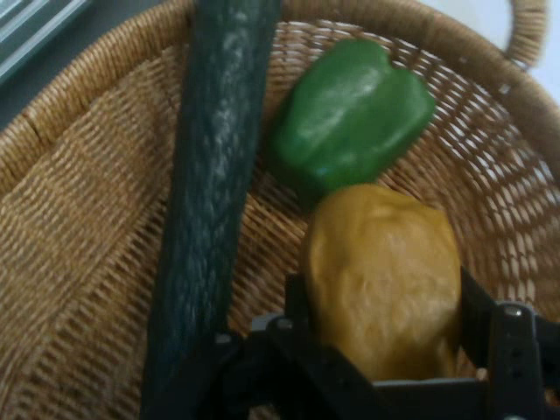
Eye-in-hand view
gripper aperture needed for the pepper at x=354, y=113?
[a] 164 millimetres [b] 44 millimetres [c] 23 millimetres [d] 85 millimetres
d
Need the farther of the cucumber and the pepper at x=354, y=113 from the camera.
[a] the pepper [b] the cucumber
a
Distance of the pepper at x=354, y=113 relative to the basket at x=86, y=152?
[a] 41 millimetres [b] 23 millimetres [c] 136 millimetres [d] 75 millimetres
c
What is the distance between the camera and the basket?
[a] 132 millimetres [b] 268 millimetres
b
